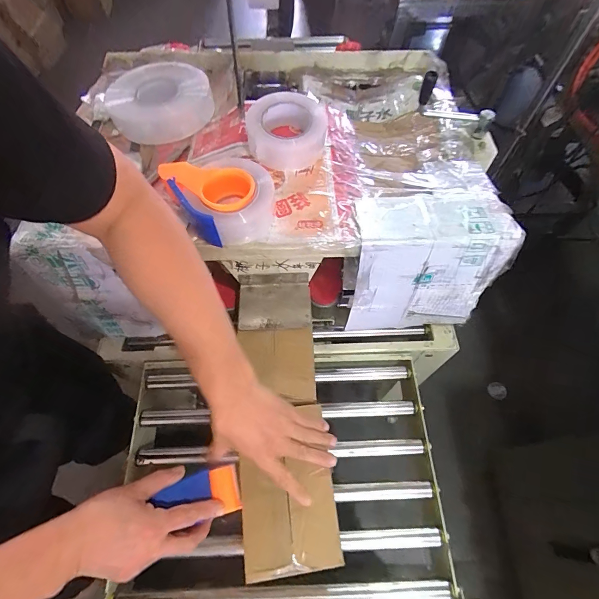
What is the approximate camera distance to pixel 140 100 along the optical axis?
60.3 centimetres

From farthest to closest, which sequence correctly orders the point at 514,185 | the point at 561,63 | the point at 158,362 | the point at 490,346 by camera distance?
the point at 490,346 → the point at 514,185 → the point at 561,63 → the point at 158,362

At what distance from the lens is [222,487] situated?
47.3 centimetres

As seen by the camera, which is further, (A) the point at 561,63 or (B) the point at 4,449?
(A) the point at 561,63

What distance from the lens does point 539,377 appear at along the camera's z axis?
157.6 centimetres

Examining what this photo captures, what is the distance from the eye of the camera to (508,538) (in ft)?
3.190

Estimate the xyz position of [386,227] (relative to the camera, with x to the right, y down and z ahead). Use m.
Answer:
(0.128, -0.106, 0.514)

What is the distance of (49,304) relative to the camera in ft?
1.892

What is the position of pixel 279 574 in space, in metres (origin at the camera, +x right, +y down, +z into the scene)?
(-0.024, 0.337, 0.431)

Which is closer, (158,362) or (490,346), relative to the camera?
(158,362)

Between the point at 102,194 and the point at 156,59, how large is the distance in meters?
0.497

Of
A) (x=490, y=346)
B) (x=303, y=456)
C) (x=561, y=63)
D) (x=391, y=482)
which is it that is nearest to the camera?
(x=303, y=456)

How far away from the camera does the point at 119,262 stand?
1.226 ft

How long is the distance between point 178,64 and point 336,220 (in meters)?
0.435

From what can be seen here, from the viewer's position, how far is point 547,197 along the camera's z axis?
1.283 metres

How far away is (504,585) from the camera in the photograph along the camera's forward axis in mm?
945

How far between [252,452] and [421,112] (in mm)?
639

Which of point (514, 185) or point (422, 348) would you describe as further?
point (514, 185)

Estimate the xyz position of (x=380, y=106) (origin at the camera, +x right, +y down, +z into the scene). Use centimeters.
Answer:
(16.6, -39.6, 72.0)

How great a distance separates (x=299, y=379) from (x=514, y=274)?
130.7 cm

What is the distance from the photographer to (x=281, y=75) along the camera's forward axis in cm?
64.2

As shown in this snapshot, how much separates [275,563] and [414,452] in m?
0.310

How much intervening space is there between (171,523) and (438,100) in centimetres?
81.5
